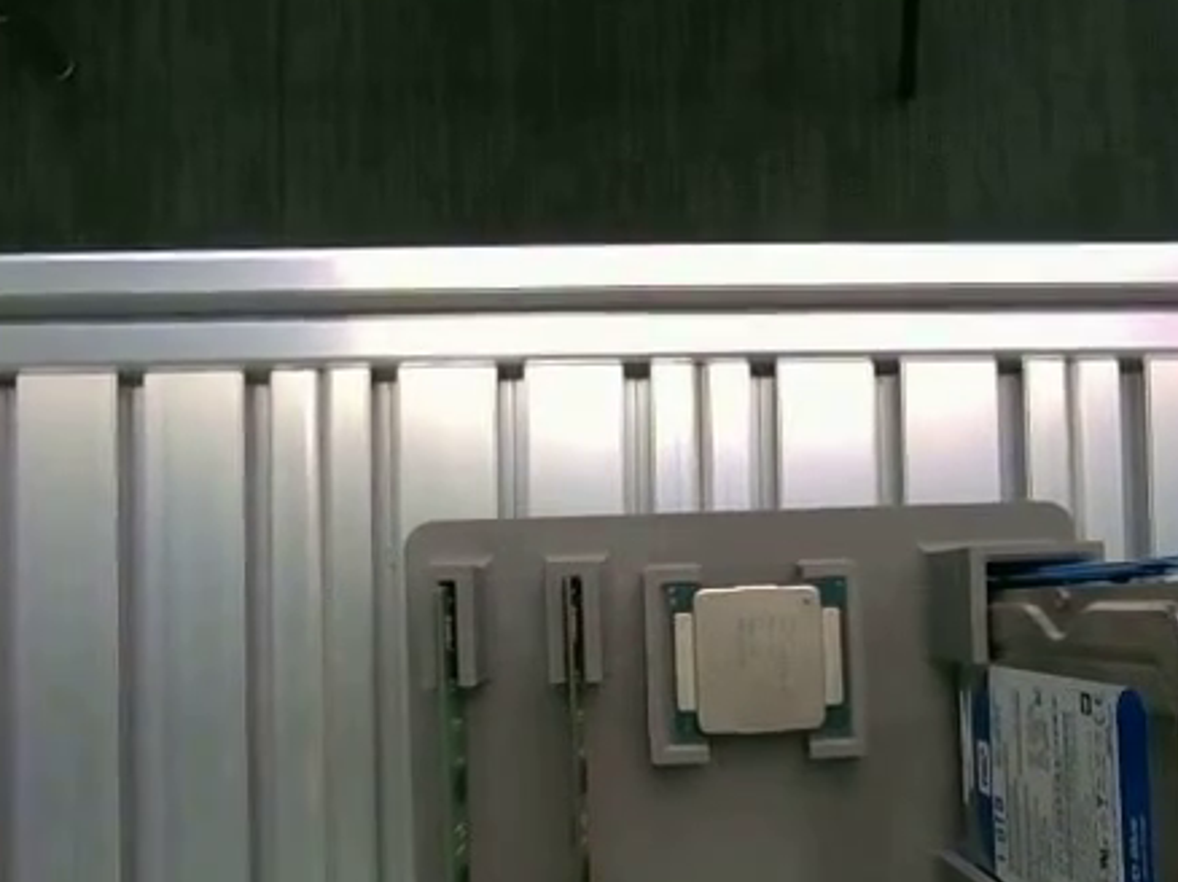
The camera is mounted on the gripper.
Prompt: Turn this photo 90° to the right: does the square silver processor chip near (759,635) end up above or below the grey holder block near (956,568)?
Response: Above.

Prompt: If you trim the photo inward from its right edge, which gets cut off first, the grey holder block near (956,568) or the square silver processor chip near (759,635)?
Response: The grey holder block.

